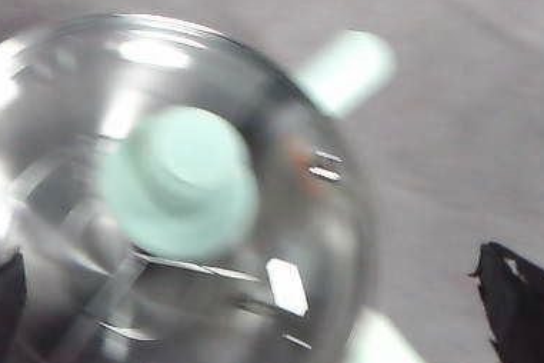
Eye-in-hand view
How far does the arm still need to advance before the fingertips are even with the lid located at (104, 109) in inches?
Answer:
I'd say 4.9 inches.
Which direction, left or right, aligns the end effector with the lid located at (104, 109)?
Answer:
Left, that's it.
